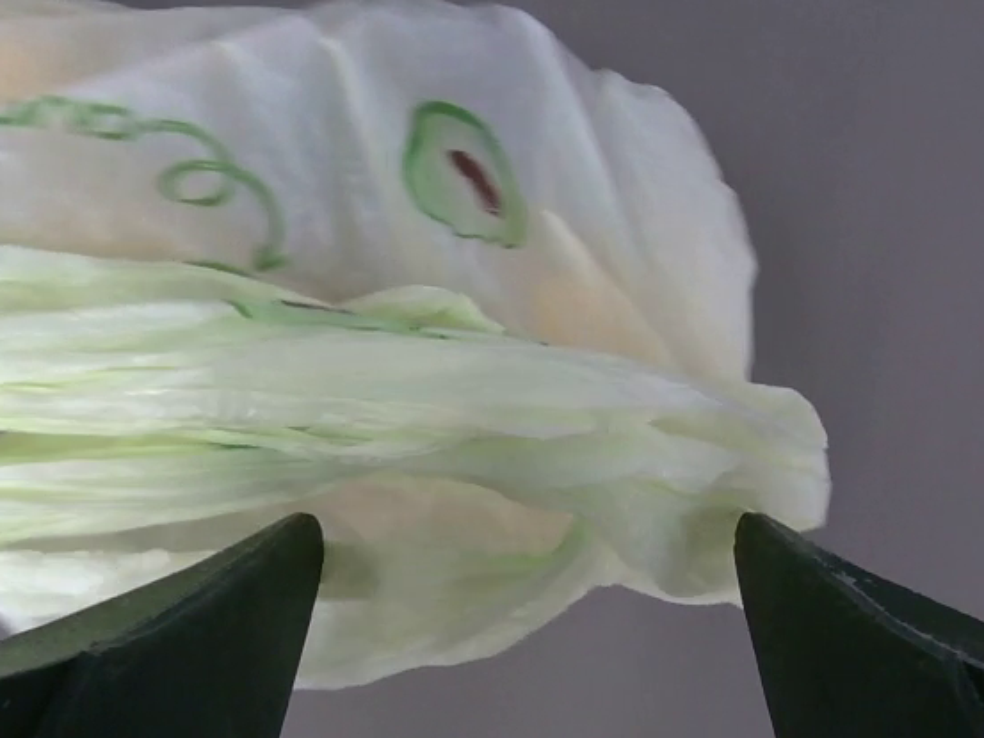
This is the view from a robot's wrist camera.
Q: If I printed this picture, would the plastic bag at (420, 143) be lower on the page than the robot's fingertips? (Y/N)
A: N
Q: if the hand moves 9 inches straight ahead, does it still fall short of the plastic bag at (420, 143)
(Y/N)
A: N
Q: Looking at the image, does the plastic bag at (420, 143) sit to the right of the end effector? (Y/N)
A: N
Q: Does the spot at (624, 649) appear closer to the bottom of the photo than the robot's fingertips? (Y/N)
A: Y
